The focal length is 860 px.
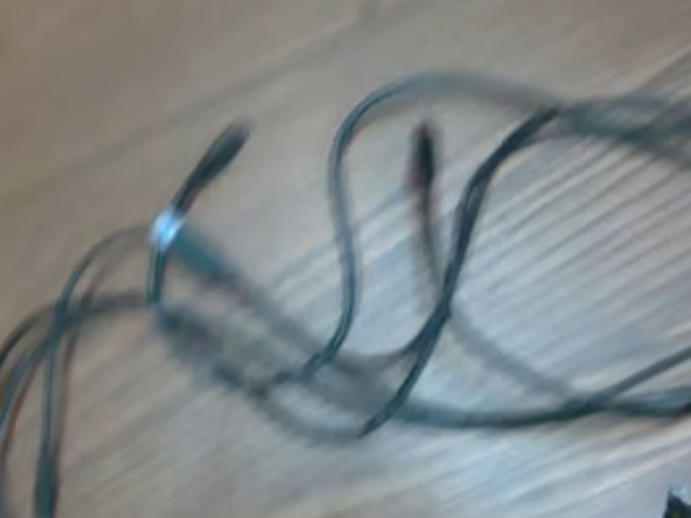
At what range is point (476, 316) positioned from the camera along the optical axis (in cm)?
42.2

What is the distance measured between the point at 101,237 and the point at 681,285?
0.289 metres

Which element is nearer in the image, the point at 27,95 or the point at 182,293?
the point at 182,293

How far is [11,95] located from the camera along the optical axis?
471mm

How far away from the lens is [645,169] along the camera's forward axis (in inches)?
17.17

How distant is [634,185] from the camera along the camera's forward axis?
435 mm

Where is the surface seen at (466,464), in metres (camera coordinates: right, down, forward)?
(0.054, 0.094, 0.404)

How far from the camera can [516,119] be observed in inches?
17.60

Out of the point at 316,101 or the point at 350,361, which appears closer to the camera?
the point at 350,361

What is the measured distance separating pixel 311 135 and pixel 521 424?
0.586ft

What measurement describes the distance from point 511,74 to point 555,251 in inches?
3.81

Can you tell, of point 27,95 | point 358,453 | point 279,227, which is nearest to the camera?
point 358,453

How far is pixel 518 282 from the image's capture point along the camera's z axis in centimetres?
42.5

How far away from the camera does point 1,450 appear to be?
41.7 centimetres

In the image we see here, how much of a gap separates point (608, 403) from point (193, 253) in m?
0.213

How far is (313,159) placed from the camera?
1.471 ft

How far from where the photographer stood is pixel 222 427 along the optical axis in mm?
415

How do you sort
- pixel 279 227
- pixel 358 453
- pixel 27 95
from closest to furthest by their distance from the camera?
pixel 358 453 < pixel 279 227 < pixel 27 95

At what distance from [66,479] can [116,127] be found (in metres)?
0.189

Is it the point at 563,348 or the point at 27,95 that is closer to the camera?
the point at 563,348

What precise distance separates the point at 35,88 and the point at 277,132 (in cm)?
14.5

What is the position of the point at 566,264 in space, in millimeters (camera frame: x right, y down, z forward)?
(105, 2, 426)

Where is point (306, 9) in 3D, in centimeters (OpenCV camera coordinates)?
(-2.3, -13.9, 47.2)
